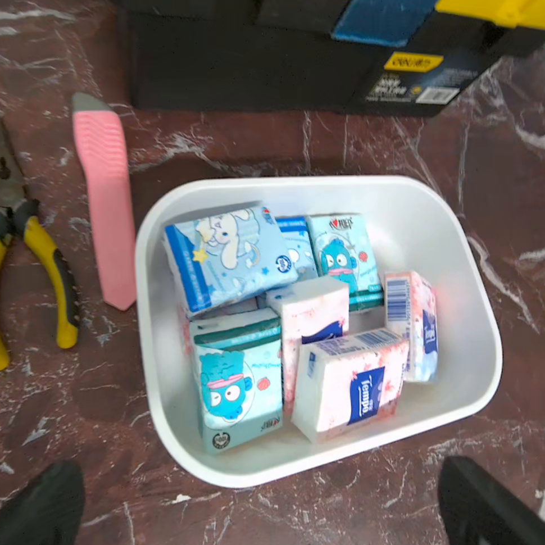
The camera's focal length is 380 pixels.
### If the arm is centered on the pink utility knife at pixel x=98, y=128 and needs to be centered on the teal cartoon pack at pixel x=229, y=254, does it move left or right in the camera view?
right

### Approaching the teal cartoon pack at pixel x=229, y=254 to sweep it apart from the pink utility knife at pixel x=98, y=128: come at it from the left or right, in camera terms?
left

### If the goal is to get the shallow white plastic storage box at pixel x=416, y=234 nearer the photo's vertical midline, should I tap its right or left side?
right

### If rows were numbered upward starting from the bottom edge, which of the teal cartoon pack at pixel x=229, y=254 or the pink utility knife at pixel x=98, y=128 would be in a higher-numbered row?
the pink utility knife

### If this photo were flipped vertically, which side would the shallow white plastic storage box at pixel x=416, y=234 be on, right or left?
right

